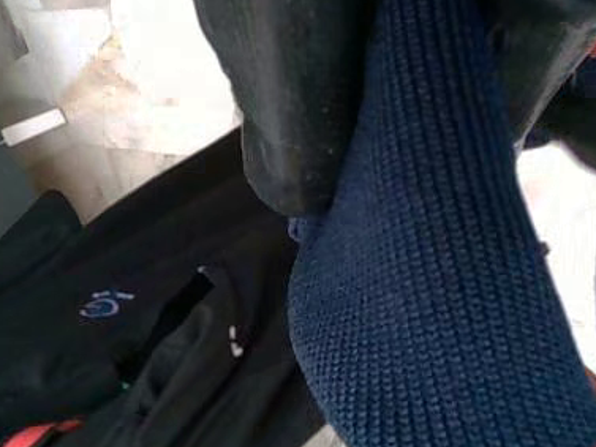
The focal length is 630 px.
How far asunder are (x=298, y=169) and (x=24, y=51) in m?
1.536

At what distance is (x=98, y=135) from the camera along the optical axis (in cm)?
144.4

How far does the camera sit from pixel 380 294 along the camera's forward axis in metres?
0.060

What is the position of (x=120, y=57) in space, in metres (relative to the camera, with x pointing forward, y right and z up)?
(1.304, -0.350, 0.332)

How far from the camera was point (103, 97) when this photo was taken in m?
1.380

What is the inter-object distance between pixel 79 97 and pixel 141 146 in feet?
0.580

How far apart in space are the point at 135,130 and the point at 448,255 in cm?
138.3

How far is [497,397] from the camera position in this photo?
0.055m

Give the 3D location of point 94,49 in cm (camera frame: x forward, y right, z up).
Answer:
(132.9, -41.0, 35.4)

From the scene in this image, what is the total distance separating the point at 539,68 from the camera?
0.063 meters

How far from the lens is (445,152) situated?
0.055 m

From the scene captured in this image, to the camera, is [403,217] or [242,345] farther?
[242,345]

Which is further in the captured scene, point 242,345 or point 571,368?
point 242,345

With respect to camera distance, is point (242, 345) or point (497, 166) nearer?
point (497, 166)

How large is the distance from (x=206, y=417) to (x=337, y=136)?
594mm

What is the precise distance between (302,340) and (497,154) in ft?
0.098

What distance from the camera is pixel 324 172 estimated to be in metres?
0.072

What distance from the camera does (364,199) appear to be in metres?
0.061

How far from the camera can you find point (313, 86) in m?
0.063

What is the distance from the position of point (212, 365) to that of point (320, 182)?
1.920 ft

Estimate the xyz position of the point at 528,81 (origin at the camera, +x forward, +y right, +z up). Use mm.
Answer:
(65, 24, 15)
